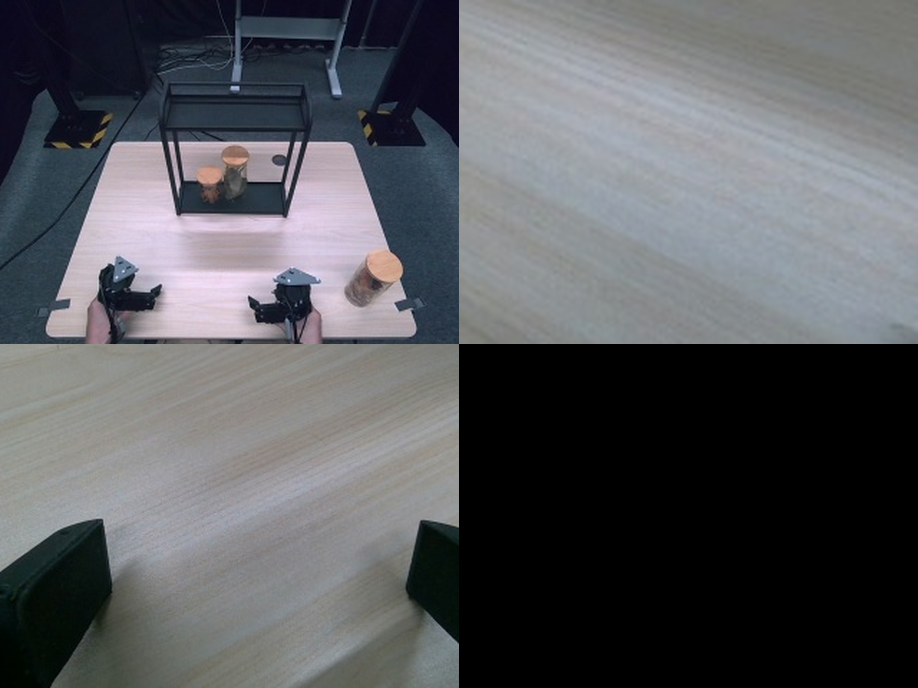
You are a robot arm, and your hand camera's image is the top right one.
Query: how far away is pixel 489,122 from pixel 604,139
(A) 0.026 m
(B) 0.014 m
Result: A
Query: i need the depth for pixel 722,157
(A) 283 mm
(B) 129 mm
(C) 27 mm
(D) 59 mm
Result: B
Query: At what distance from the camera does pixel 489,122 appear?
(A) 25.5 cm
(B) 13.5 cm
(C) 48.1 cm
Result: B
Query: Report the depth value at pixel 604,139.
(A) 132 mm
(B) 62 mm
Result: A
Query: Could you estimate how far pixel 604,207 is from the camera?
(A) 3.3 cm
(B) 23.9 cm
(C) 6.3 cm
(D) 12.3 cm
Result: D
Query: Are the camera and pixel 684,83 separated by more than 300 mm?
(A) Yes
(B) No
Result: B
